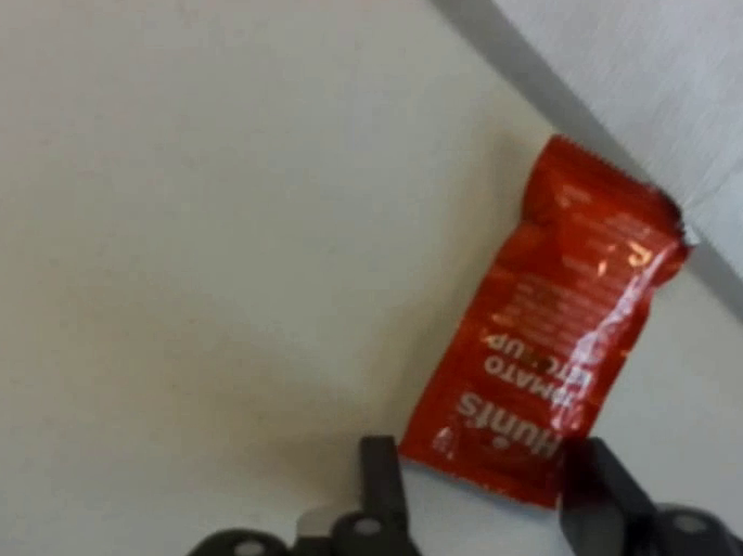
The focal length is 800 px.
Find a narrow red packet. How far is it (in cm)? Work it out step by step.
Location: (594, 250)
Edge pixels: (477, 484), (627, 176)
Size in pixels = sqrt((627 - 477)^2 + (484 - 176)^2) = 343 px
True size: about 6.7 cm
Depth = focal length * true size / size in pixels = 800 * 6.7 / 343 = 15.6 cm
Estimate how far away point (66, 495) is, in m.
0.167
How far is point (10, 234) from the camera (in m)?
0.153
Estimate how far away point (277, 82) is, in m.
0.149
